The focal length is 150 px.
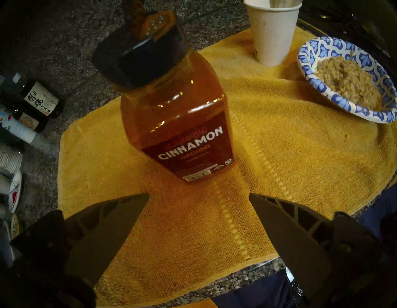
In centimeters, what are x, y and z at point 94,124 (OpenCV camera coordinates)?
(-23.0, -6.8, 31.2)

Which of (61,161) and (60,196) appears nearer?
(60,196)

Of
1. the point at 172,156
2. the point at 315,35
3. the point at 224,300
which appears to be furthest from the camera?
the point at 224,300

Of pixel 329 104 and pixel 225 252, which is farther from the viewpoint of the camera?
pixel 329 104

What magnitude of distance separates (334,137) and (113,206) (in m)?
0.251

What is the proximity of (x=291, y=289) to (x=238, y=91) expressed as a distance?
3.423ft

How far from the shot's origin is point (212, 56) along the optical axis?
30.5cm

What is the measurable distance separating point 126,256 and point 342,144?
32.3cm

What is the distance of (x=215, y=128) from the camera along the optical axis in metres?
0.109

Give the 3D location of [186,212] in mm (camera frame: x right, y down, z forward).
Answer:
(-14, 73, 188)

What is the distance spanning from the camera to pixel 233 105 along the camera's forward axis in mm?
223

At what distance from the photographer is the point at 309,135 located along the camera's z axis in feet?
0.609

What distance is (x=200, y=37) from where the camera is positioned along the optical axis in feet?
1.185

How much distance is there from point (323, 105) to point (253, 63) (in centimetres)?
14.6

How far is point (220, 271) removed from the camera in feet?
0.498

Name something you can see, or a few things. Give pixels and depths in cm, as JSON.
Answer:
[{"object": "blue-patterned paper bowl", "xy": [322, 85], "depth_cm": 15.9}, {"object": "yellow towel", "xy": [301, 150], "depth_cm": 18.0}]

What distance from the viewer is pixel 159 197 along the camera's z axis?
206mm

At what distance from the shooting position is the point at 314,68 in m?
0.214
